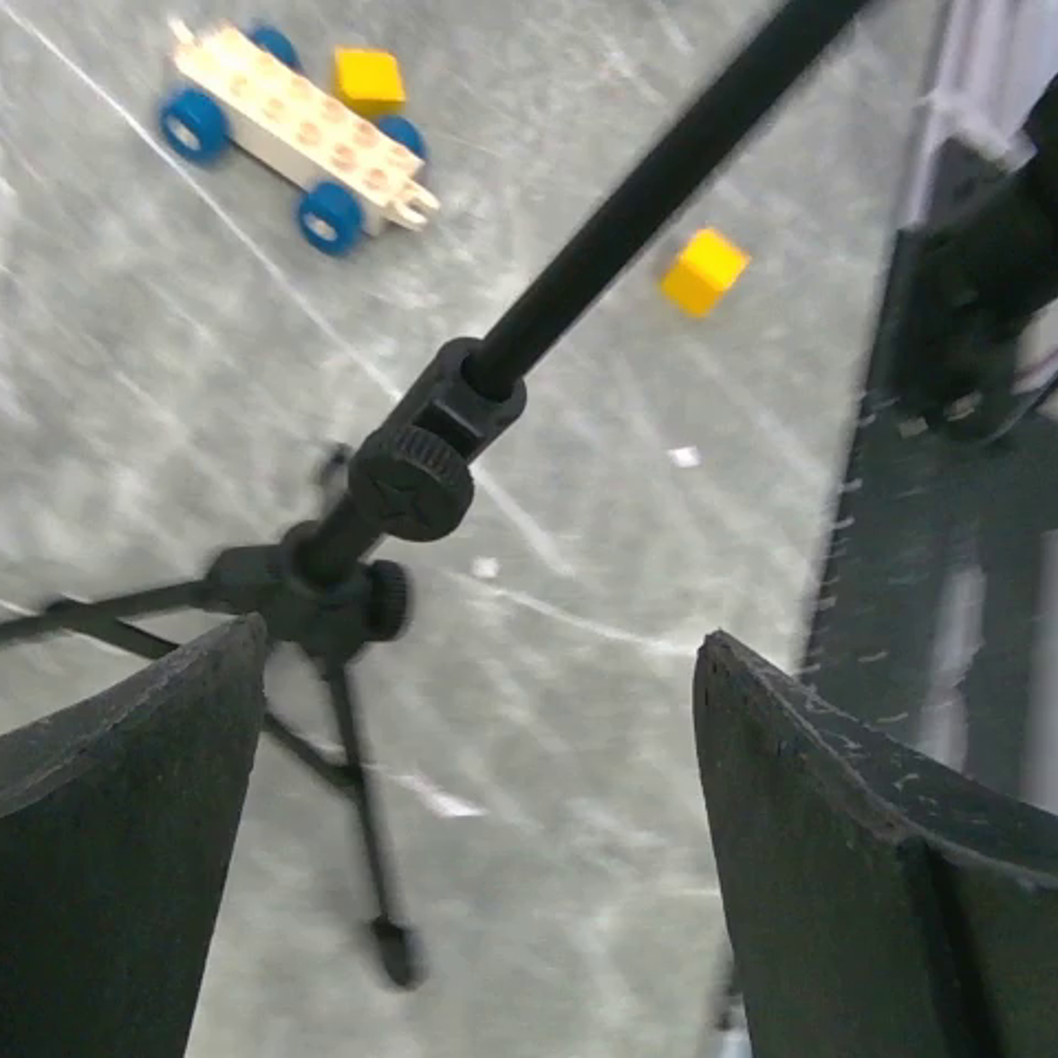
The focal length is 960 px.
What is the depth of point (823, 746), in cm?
9.6
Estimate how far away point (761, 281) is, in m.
0.462
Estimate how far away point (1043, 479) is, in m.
0.470
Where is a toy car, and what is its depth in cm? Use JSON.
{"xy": [243, 104], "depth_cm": 36.7}
